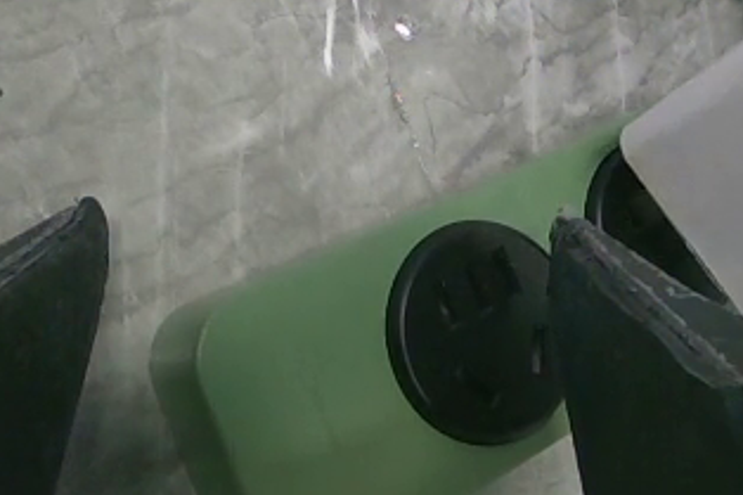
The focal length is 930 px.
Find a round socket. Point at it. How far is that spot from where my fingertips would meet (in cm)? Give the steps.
Where the fingertips would meet: pixel (324, 232), depth ≈ 14.9 cm
Round socket: pixel (467, 311), depth ≈ 15.2 cm
Forward = object depth − fingertip depth = 15.2 − 14.9 = 0.3 cm
Right of the fingertips ≈ 2.3 cm
Down from the fingertips ≈ 1.3 cm
Distance = √(forward² + right² + down²) = √(0.3² + 2.3² + 1.3²) = 2.7 cm
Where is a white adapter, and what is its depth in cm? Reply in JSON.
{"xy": [734, 152], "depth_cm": 14.0}
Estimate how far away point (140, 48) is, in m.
0.175
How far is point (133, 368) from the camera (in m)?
0.158
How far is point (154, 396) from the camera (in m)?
0.158
